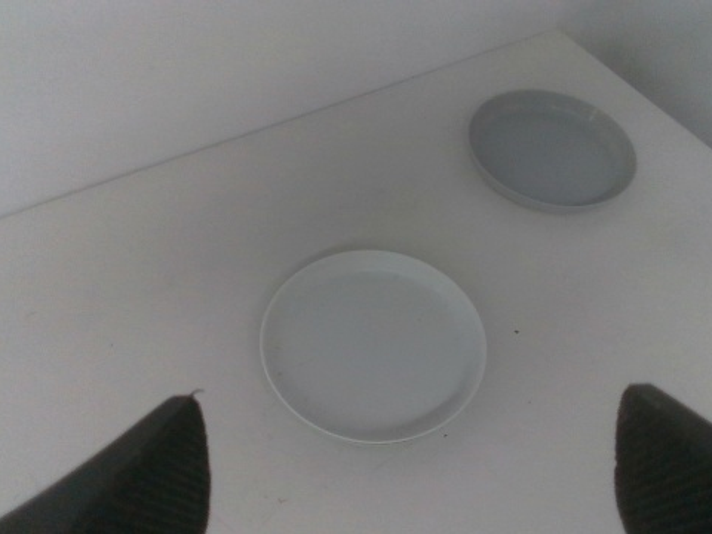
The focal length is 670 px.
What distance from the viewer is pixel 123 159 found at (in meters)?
0.68

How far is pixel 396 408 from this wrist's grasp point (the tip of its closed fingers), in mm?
438

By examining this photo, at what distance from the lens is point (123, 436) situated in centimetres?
10.2

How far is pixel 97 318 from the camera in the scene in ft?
1.94

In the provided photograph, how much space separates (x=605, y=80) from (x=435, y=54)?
221mm

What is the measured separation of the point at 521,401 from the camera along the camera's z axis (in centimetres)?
56.0

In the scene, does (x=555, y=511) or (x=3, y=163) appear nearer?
(x=555, y=511)

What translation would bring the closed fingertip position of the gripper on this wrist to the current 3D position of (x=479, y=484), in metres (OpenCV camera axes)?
(0.085, 0.136, 0.395)

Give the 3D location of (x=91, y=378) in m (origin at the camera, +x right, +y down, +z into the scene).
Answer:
(-0.213, 0.090, 0.555)

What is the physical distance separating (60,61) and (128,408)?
0.29 m

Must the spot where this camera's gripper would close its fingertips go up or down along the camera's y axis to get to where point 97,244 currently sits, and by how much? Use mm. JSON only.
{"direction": "up", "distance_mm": 53}

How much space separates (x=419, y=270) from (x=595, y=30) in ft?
1.92

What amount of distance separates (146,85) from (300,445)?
14.25 inches

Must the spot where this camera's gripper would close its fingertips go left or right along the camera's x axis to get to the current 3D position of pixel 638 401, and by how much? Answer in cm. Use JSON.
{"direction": "right", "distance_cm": 3.6}

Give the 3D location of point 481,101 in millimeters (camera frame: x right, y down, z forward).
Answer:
(153, -202, 813)

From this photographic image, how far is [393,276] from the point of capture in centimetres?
63.7

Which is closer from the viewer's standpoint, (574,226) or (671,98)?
(574,226)

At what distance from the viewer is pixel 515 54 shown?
0.88m

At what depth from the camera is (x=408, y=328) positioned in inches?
23.67

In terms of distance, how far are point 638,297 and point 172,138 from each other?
1.607ft

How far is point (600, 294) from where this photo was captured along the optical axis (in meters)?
0.63

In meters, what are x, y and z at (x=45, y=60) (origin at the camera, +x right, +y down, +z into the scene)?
(-0.255, -0.171, 0.570)

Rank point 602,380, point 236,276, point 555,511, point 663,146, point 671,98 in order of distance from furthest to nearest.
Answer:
point 671,98 > point 663,146 > point 236,276 > point 602,380 > point 555,511

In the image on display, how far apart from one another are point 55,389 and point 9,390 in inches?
1.35

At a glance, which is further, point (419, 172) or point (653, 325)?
point (419, 172)

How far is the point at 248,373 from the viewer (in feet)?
1.85

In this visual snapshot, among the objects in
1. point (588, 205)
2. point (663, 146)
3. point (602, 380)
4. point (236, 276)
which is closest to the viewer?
point (602, 380)
